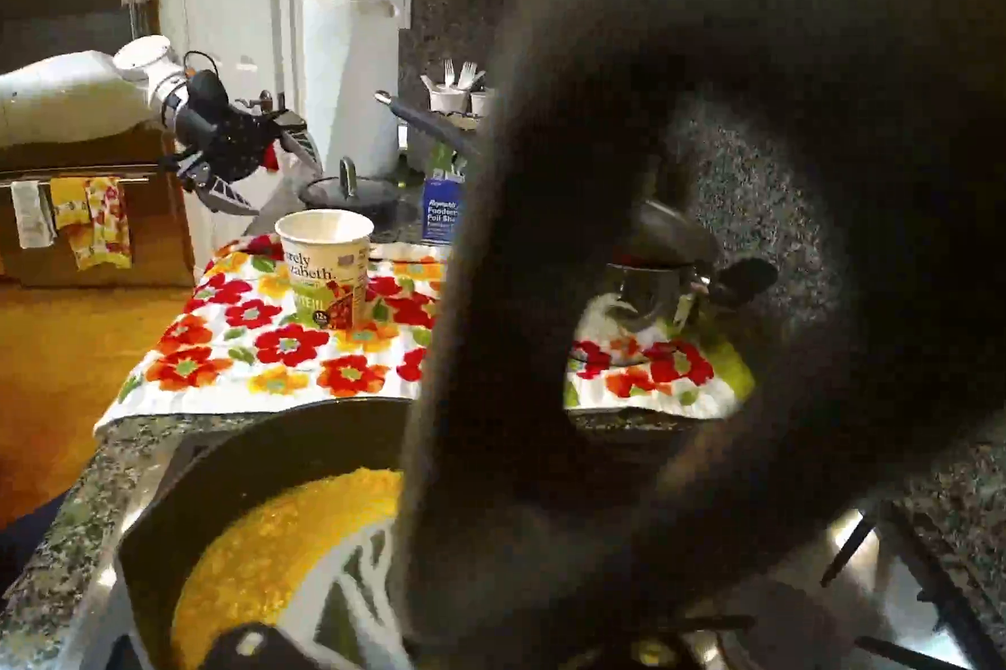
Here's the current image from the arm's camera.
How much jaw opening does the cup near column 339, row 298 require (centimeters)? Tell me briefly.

Just about 7.2 centimetres.

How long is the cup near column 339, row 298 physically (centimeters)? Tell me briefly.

Best guess, 11.8 centimetres.

